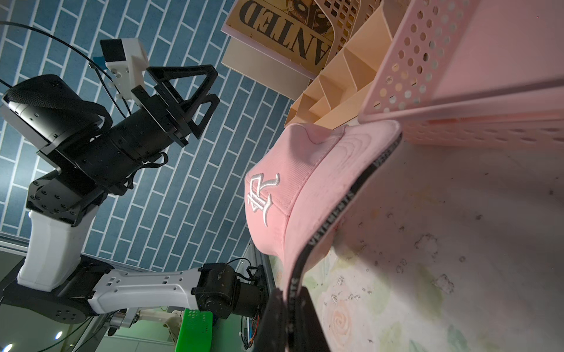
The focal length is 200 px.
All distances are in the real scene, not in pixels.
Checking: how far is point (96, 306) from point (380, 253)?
Roughly 0.483 metres
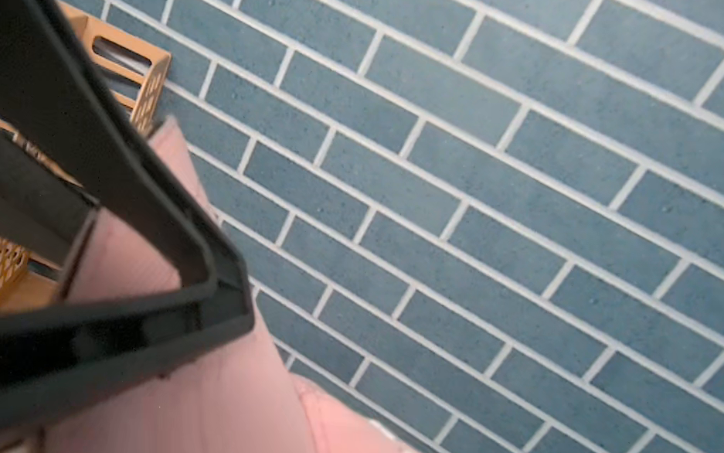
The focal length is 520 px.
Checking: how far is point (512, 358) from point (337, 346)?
Roughly 0.163 metres
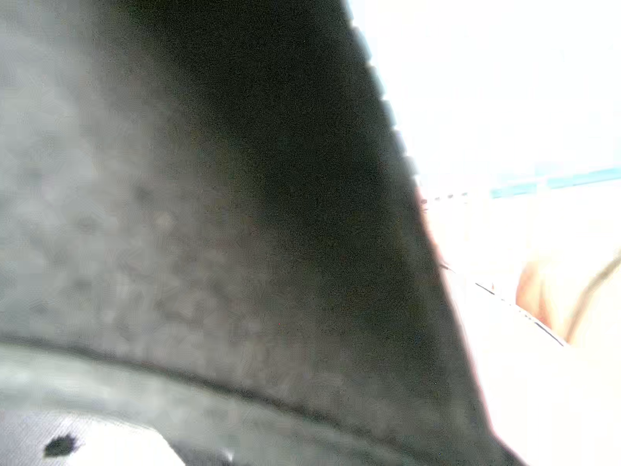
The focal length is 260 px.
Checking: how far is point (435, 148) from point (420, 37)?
Roughly 0.128 metres
